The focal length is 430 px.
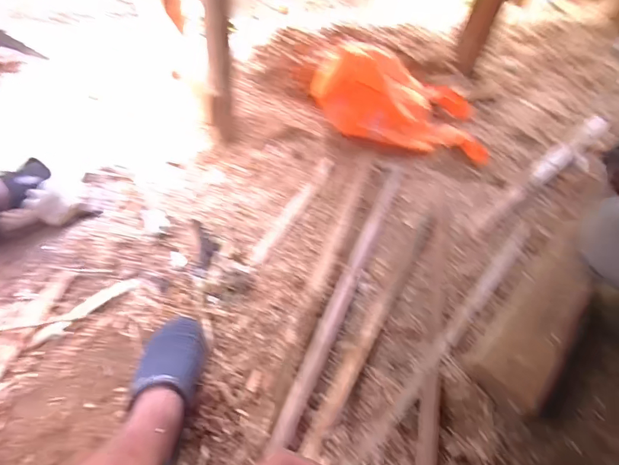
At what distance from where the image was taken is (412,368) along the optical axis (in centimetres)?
78.1

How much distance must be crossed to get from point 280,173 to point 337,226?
0.712 feet

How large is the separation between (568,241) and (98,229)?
1.071 meters

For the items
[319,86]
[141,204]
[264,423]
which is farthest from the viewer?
[319,86]

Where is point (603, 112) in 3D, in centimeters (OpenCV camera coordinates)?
(95.1, -38.7, 140.0)

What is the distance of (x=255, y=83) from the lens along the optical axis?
1.197 m

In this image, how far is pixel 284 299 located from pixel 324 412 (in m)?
0.229

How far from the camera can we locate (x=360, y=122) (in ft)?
3.922

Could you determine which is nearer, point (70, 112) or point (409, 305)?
point (409, 305)

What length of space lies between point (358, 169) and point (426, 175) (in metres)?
0.189

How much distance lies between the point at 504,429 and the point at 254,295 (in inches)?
19.68

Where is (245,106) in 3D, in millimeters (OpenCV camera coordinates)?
(-172, -339, 1164)

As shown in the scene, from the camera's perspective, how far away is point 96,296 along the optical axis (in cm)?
81.5

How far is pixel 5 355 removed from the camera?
2.410 feet

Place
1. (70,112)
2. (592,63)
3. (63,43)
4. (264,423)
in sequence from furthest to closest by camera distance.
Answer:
(63,43)
(70,112)
(592,63)
(264,423)

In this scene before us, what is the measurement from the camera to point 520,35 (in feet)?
5.067

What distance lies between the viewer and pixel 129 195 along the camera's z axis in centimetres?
101.5

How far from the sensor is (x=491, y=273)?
3.026 feet

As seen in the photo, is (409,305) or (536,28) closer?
(409,305)

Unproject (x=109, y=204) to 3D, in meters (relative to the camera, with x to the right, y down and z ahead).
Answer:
(-0.453, -0.063, 0.982)

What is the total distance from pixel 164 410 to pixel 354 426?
1.017 ft

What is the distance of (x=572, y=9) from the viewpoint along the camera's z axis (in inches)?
76.54

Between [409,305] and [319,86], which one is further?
[319,86]
